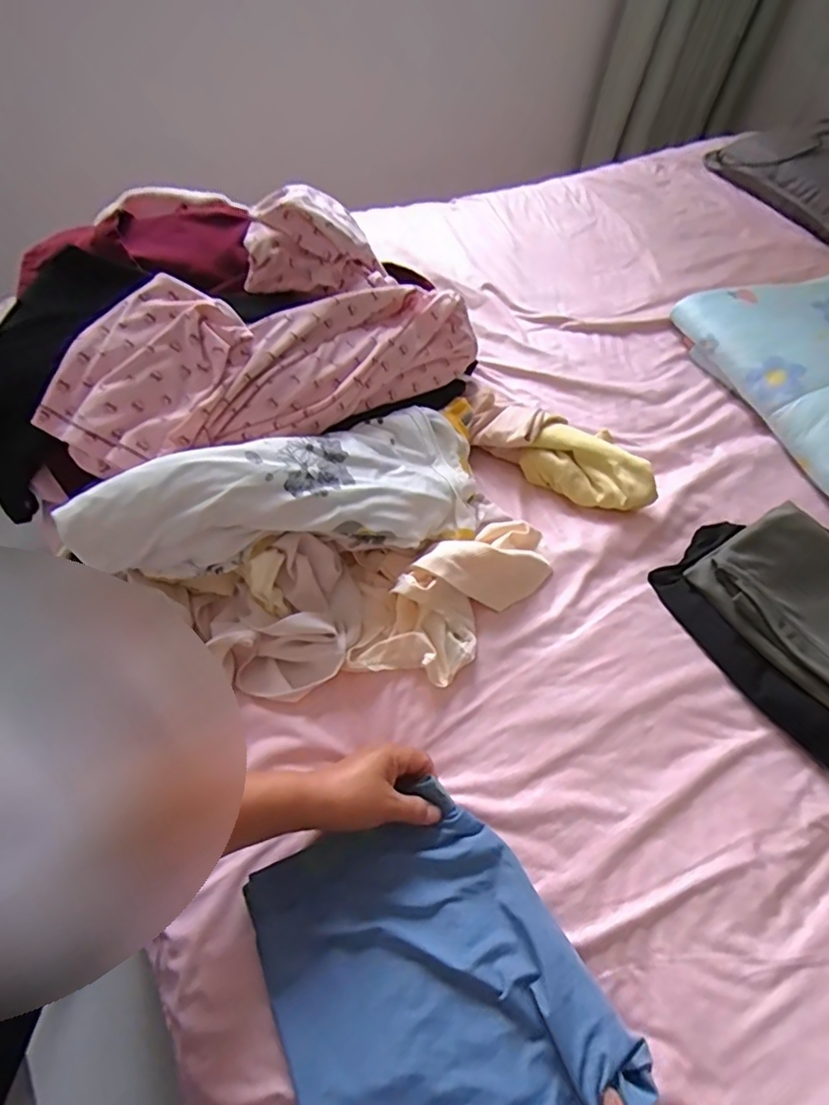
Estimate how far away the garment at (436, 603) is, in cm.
60.2
